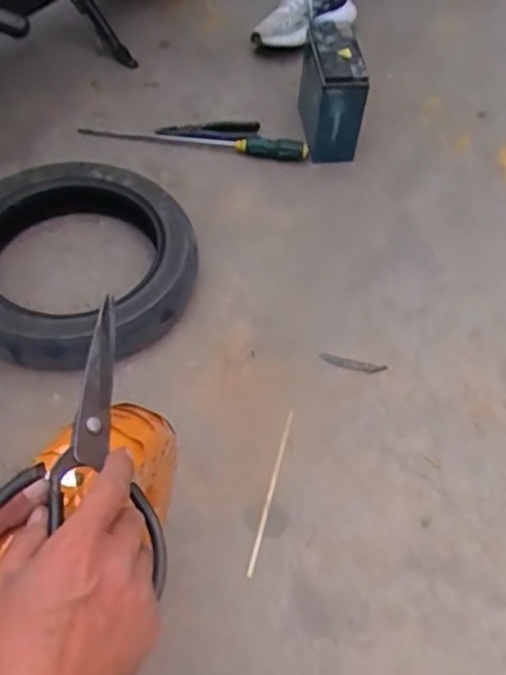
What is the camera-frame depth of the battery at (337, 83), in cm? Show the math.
Opposite edges: (342, 22), (325, 162)
Real size parallel to the image plane ≈ 25.2 cm
Size in pixels = √((342 - 325)² + (162 - 22)²) = 141 px
Focal length ≈ 620 px
Distance from the camera = focal length · real size / size in pixels = 620 · 25.2 / 141 = 110.8 cm
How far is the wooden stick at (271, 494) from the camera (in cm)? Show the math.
Opposite edges: (291, 410), (248, 578)
Real size parallel to the image plane ≈ 21.4 cm
Size in pixels = √((291 - 248)² + (578 - 410)²) = 173 px
Distance from the camera = focal length · real size / size in pixels = 620 · 21.4 / 173 = 76.7 cm
